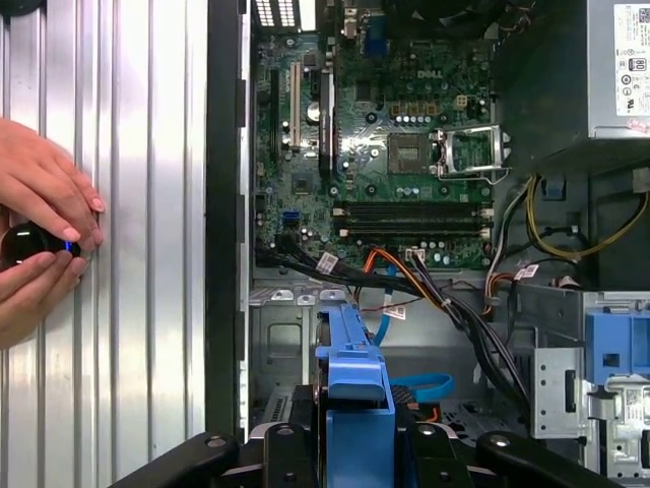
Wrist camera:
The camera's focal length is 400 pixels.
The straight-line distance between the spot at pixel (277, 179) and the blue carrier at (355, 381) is 31.1 cm.
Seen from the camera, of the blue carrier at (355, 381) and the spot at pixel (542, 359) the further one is the spot at pixel (542, 359).
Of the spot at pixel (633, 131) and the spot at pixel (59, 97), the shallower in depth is the spot at pixel (633, 131).
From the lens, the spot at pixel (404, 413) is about 13.1 cm away.
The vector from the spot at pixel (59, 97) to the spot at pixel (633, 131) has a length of 53.4 cm.
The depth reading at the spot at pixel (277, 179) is 41.4 cm.
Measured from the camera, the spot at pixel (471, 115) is 41.4 cm away.
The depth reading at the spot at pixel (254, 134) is 41.3 cm.
